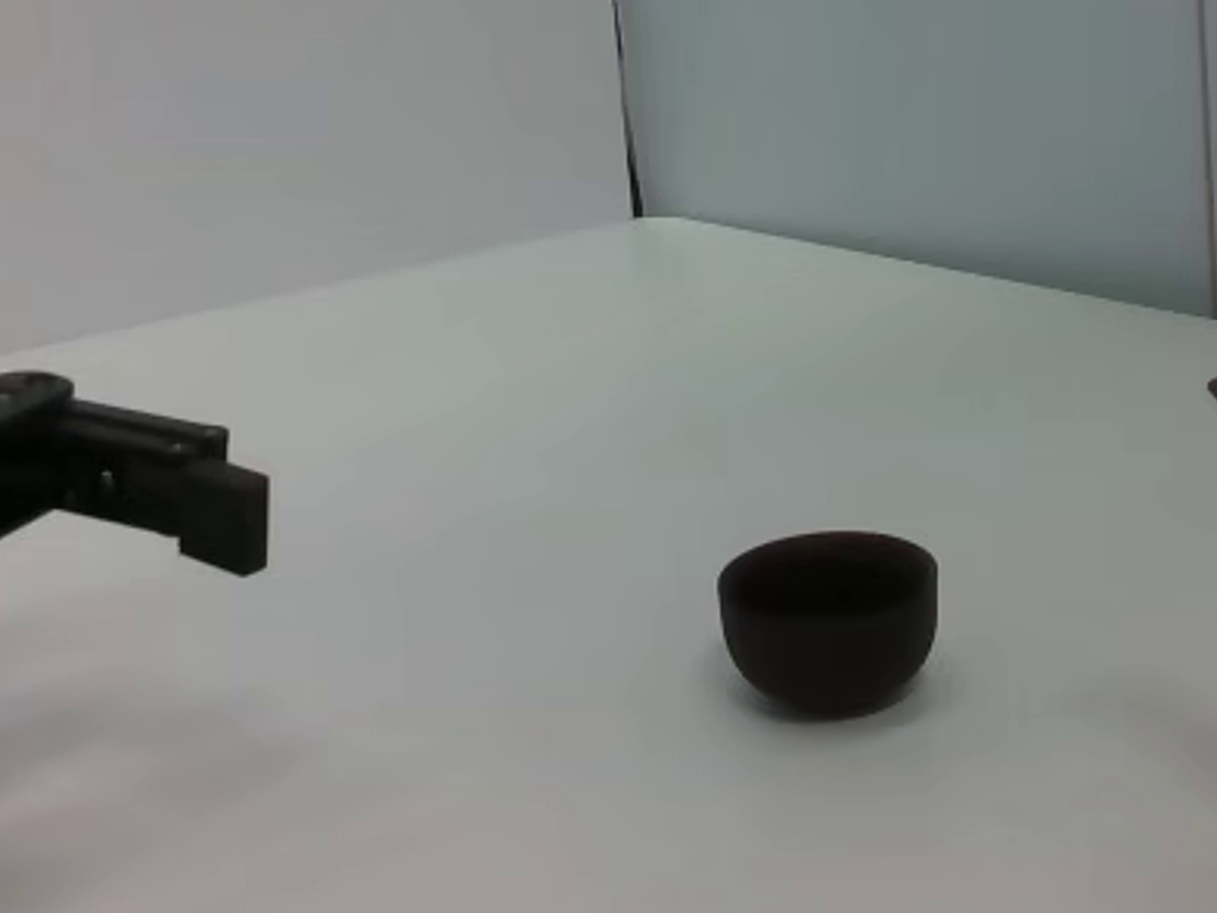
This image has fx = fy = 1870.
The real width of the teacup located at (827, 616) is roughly 4.9 cm.
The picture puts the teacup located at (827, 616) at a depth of 45.5 cm.
